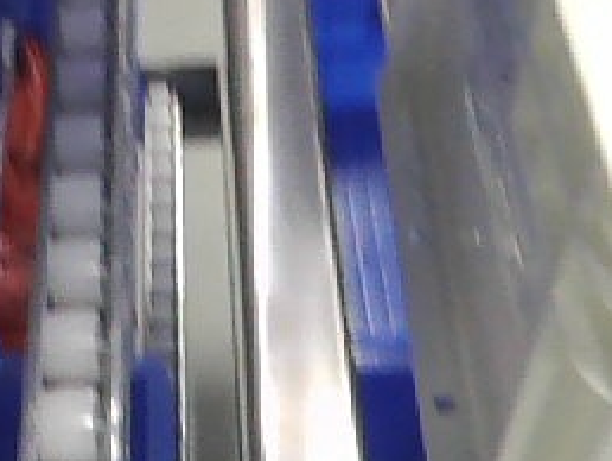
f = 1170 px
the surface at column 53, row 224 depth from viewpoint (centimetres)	49.8
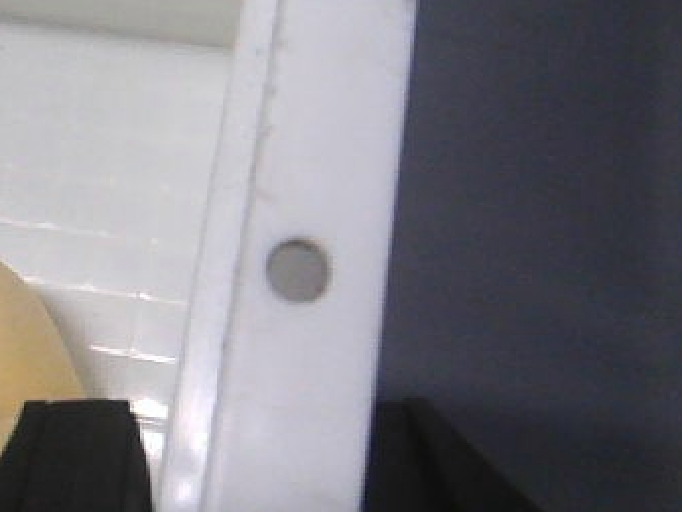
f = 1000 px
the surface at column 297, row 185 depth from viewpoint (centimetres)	8.9
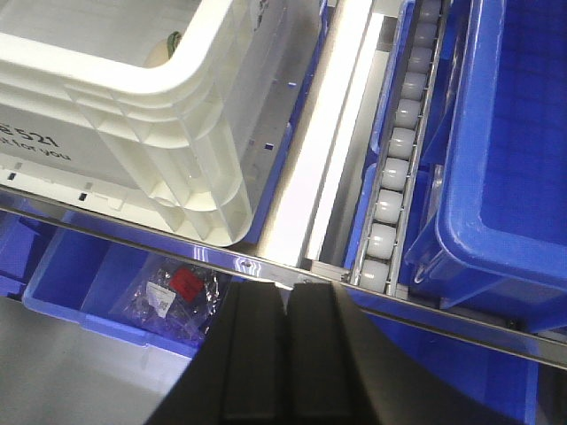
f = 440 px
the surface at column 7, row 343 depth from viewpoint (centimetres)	93.5
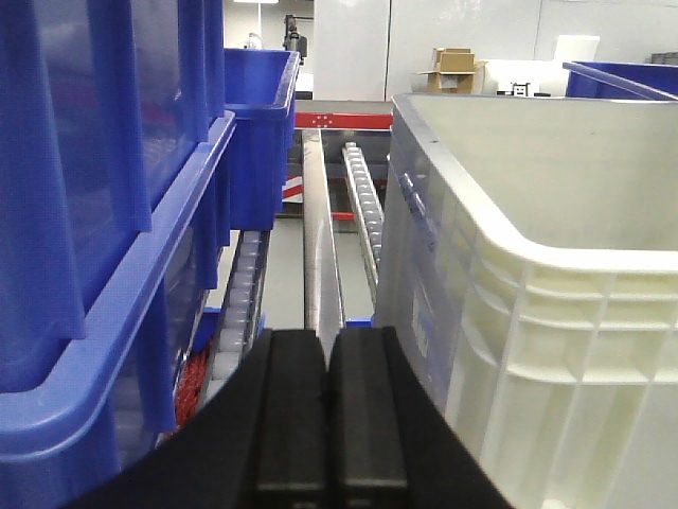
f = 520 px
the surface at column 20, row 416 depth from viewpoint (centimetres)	17.9
